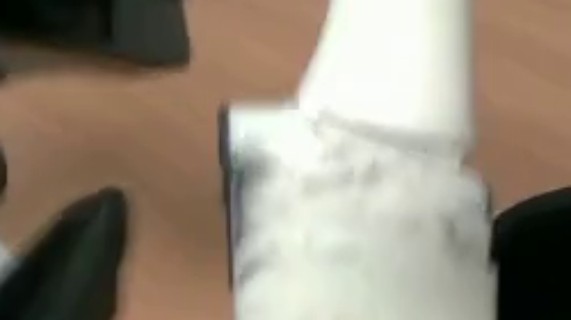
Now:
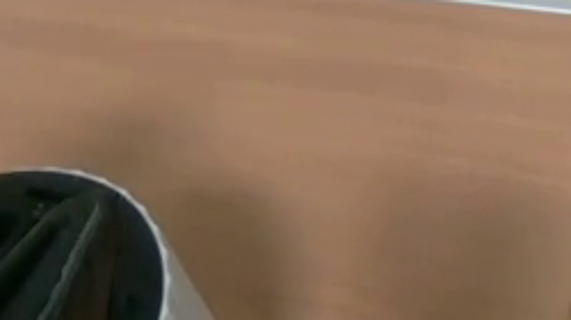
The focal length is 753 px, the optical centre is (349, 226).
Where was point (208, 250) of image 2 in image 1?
out of view
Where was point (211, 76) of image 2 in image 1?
out of view
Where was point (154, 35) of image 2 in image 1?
out of view
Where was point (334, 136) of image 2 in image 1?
out of view
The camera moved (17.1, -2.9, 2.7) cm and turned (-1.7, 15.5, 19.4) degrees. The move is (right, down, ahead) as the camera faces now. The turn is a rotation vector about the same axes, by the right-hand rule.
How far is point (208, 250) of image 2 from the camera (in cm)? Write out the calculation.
Match in image 1: out of view, so can't triangulate
Estimated depth ≈ 56.8 cm
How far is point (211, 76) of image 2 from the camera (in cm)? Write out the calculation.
Match in image 1: out of view, so can't triangulate
Estimated depth ≈ 70.7 cm
